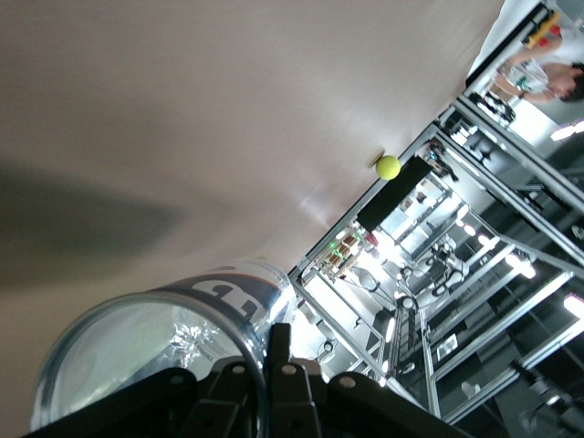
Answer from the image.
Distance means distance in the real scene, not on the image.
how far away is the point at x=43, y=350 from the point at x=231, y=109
~24.4 cm.

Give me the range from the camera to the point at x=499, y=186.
~167.7 cm.

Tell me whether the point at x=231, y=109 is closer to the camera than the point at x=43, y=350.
Yes.

